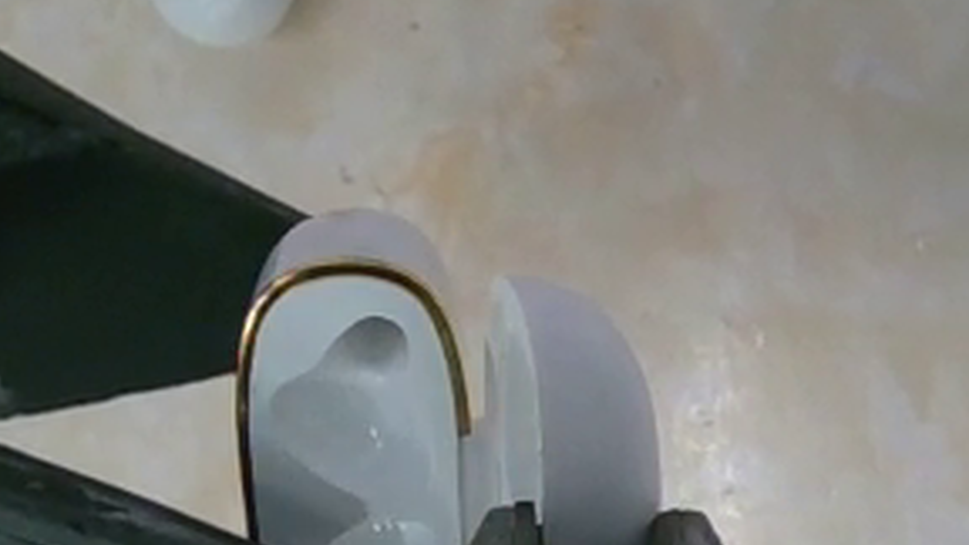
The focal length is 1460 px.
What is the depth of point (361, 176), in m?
0.34
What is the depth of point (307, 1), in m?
0.34
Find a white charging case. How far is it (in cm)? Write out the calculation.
Location: (375, 472)
Edges: (244, 459), (658, 509)
Span in the image = sqrt((658 - 244)^2 + (509 - 459)^2) = 417 px
Physical span ≈ 4.4 cm
Distance from the camera = focal length * physical span / span in the image = 1460 * 4.4 / 417 = 15.4 cm
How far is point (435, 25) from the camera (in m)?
0.32
